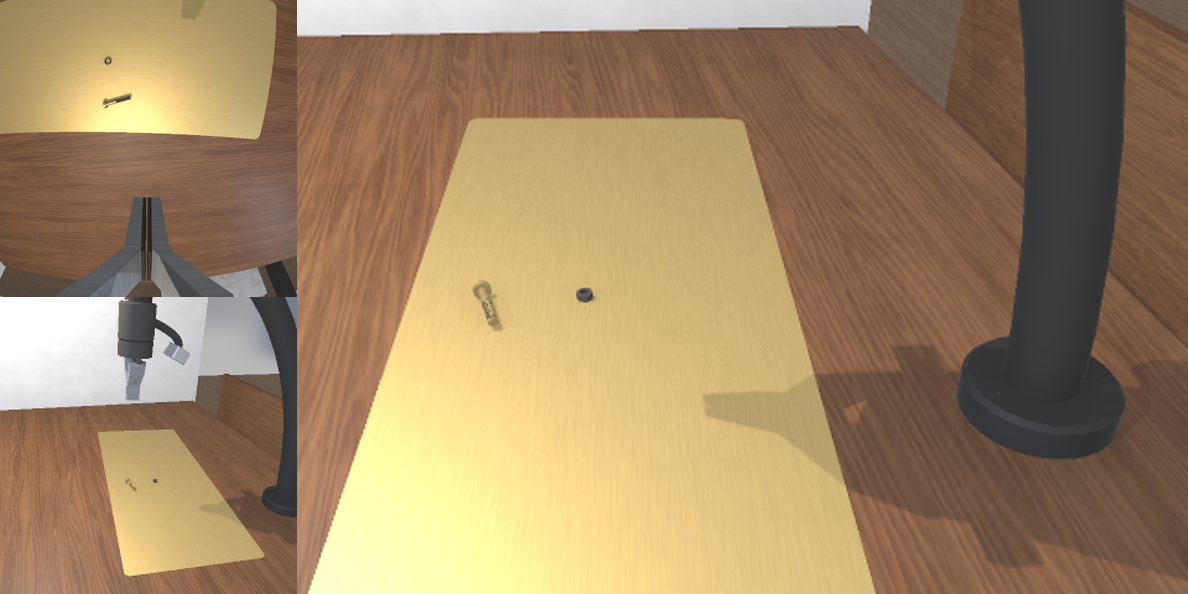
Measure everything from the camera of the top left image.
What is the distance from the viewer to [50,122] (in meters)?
0.302

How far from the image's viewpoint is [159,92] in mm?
286

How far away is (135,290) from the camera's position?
2226mm

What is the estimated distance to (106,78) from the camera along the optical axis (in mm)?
276

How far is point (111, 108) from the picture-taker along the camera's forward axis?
29.5 centimetres

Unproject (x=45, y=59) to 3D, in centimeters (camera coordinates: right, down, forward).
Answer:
(-16.2, -14.3, 25.8)

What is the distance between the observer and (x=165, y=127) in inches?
12.14

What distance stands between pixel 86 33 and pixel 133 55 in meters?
0.079

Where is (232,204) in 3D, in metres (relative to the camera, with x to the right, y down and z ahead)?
(0.179, 0.115, 0.378)

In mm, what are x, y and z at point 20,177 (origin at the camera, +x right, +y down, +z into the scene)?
(-270, 56, 350)

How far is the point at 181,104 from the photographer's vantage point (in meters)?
0.293

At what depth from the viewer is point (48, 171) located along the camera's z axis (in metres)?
0.343

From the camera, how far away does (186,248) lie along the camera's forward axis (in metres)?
0.439
